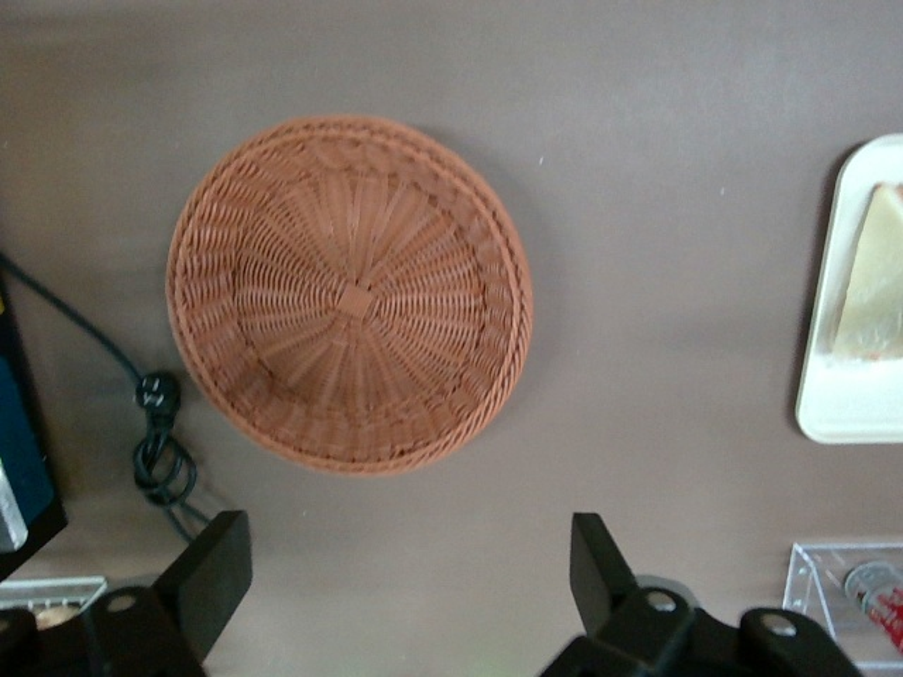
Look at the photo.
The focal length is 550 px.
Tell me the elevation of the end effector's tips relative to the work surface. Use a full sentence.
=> To bring its tips level with the work surface, the hand must descend 13.1 inches.
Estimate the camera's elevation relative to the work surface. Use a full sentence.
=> The lens's height over the work surface is 18.5 inches.
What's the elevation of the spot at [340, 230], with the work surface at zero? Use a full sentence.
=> The spot at [340, 230] is 0.7 inches above the work surface.
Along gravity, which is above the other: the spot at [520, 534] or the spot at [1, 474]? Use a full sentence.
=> The one that's higher is the spot at [1, 474].
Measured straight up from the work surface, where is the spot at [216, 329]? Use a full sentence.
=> Measured up from the work surface, the spot at [216, 329] is at 1.2 inches.
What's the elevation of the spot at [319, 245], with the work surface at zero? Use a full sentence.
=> Measured up from the work surface, the spot at [319, 245] is at 0.7 inches.
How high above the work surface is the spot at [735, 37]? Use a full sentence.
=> The spot at [735, 37] is 0.0 inches above the work surface.
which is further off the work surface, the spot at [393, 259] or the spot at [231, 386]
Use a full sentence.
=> Of the spot at [393, 259] and the spot at [231, 386], the spot at [231, 386] is higher.
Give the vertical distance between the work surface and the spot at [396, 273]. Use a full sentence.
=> The spot at [396, 273] is 0.7 inches above the work surface.
